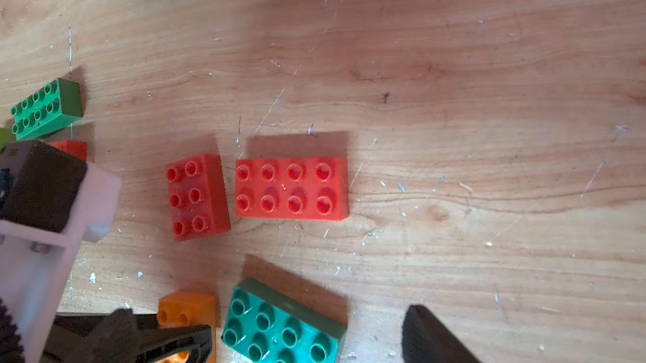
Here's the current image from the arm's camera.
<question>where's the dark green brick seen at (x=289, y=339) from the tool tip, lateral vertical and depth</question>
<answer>Right by 0.8 centimetres, down by 8.5 centimetres and forward by 5.4 centimetres</answer>
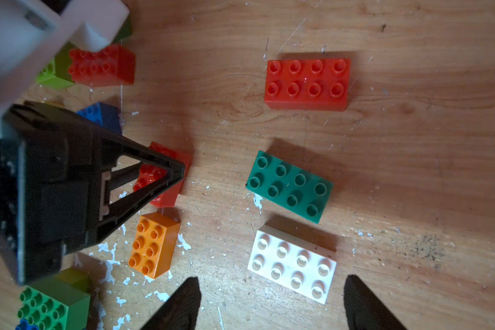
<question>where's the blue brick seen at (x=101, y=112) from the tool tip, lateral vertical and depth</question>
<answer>Left by 18.1 centimetres, up by 4.4 centimetres and forward by 15.2 centimetres</answer>
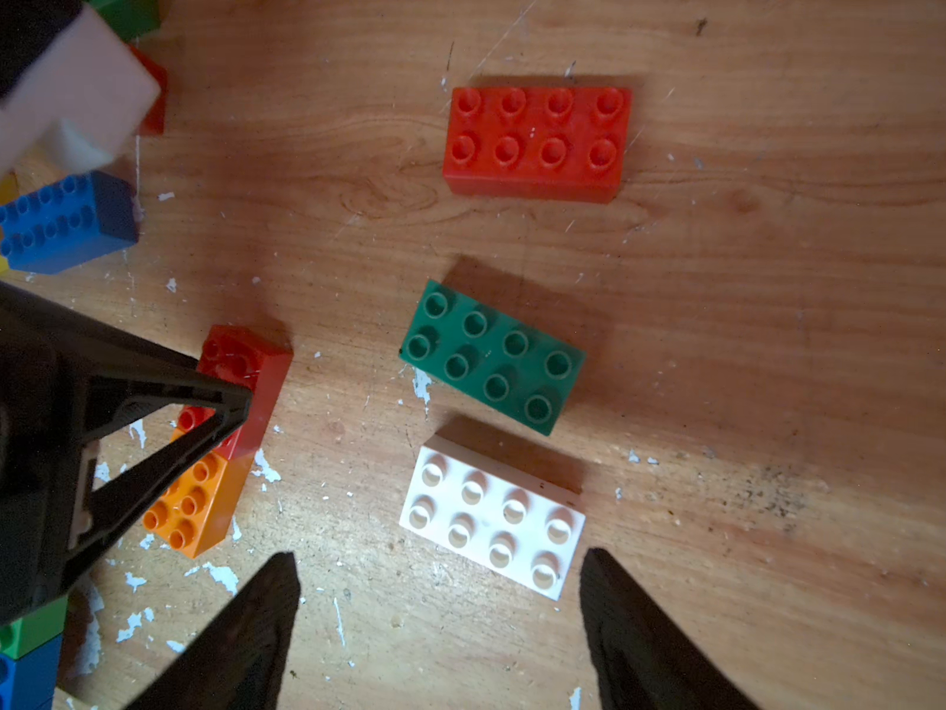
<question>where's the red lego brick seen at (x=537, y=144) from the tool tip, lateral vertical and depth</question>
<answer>Right by 3.4 centimetres, up by 8.5 centimetres and forward by 9.8 centimetres</answer>
